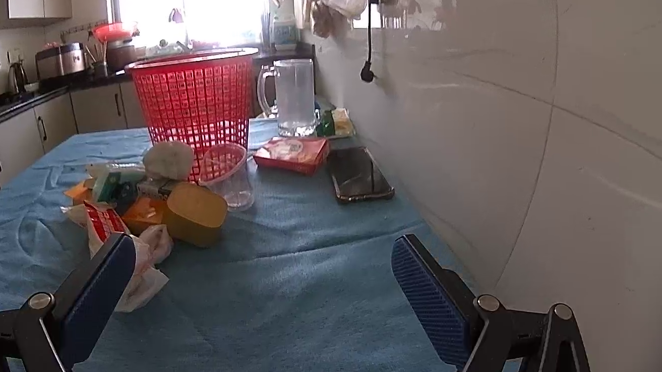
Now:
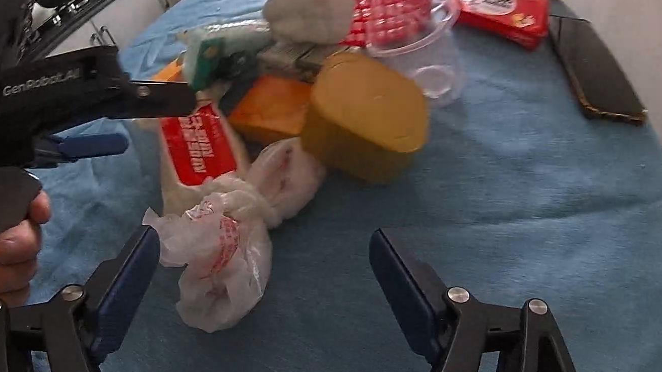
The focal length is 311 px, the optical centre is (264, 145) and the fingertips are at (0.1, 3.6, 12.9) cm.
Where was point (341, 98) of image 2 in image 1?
[182, 206]
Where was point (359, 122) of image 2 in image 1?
[191, 216]
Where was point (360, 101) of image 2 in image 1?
[191, 205]
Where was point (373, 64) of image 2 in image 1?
[201, 189]
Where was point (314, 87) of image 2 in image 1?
[168, 201]
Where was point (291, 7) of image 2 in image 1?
[158, 158]
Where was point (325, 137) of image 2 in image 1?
[174, 224]
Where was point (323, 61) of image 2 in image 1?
[173, 188]
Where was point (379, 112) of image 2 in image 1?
[201, 210]
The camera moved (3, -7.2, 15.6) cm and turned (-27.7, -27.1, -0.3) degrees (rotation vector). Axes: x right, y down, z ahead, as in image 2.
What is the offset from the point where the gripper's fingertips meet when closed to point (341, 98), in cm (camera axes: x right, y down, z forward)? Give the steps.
In image 1: (182, 206)
Lens distortion: too large to triangulate
Depth ≈ 14.8 cm
Right of the camera = (x - centre x) * depth / focal length = (341 - 264) * 14.8 / 311 = 3.7 cm
Down from the camera = (y - centre y) * depth / focal length = (98 - 145) * 14.8 / 311 = -2.2 cm
From the fingertips = (right, down, depth) - fingertips = (3.7, -2.2, 14.8) - (0.1, 3.6, 12.9) = (3.6, -5.8, 1.9) cm
Would the fingertips close on that exact spot? no
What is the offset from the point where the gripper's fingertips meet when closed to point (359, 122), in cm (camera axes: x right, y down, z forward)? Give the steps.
In image 1: (191, 216)
Lens distortion: too large to triangulate
Depth ≈ 14.2 cm
Right of the camera ≈ 4.5 cm
Down from the camera ≈ -1.1 cm
From the fingertips = (right, down, depth) - fingertips = (4.5, -1.1, 14.2) - (0.1, 3.6, 12.9) = (4.4, -4.7, 1.3) cm
Would the fingertips close on that exact spot? no
